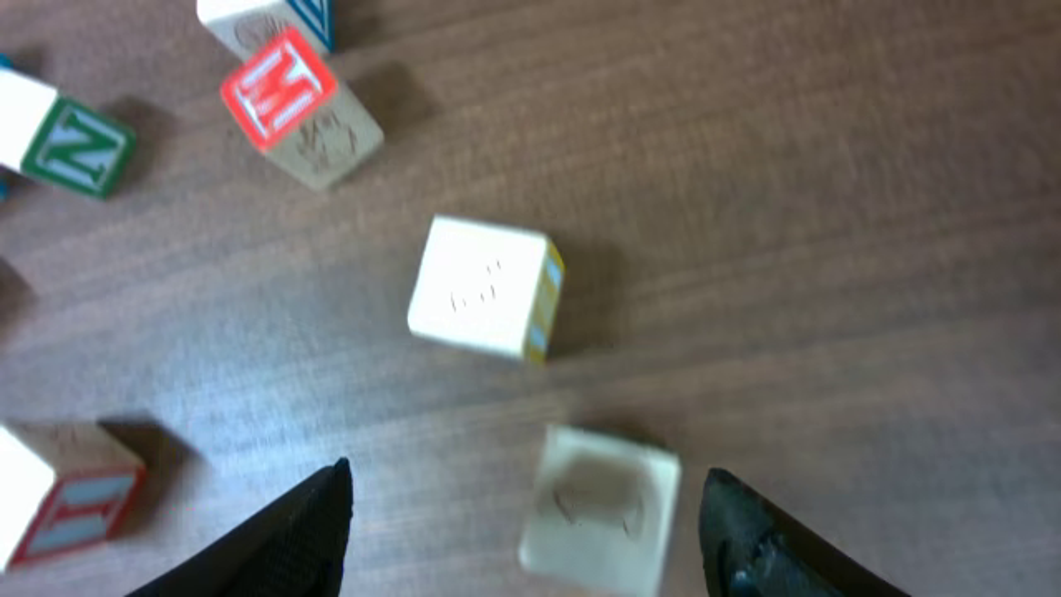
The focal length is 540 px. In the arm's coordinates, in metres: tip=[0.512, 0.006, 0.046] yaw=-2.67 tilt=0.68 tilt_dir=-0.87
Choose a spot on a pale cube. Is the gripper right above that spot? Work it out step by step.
Pale cube: at (491, 266)
Going straight down, the gripper lands at: (548, 478)
Error right in the picture ≈ -0.013 m
Error up in the picture ≈ 0.051 m
Picture right, in the arm's axes = (cos(yaw), sin(yaw)) = (cos(-2.67), sin(-2.67)) = (-0.891, -0.454)
Picture up, in the arm's axes = (-sin(yaw), cos(yaw)) = (0.454, -0.891)
Move = error right * picture right + error up * picture up = -0.013 * (-0.891, -0.454) + 0.051 * (0.454, -0.891) = (0.035, -0.040) m
Goal = tip + move = (0.512, 0.006) + (0.035, -0.040) = (0.547, -0.034) m
Length of the move = sqrt(0.035^2 + (-0.040)^2) = 0.053 m
Lined up (within 0.02 m)? 0.053 >= 0.02, so no
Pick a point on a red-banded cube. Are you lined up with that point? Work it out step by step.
Red-banded cube: at (72, 471)
Going straight down, the gripper lands at: (548, 478)
Error right in the picture ≈ -0.138 m
Error up in the picture ≈ -0.002 m
Picture right, in the arm's axes = (cos(yaw), sin(yaw)) = (cos(-2.67), sin(-2.67)) = (-0.891, -0.454)
Picture up, in the arm's axes = (-sin(yaw), cos(yaw)) = (0.454, -0.891)
Move = error right * picture right + error up * picture up = -0.138 * (-0.891, -0.454) + (-0.002) * (0.454, -0.891) = (0.122, 0.064) m
Goal = tip + move = (0.512, 0.006) + (0.122, 0.064) = (0.634, 0.070) m
Length of the move = sqrt(0.122^2 + 0.064^2) = 0.138 m
Lined up (within 0.02 m)? 0.138 >= 0.02, so no
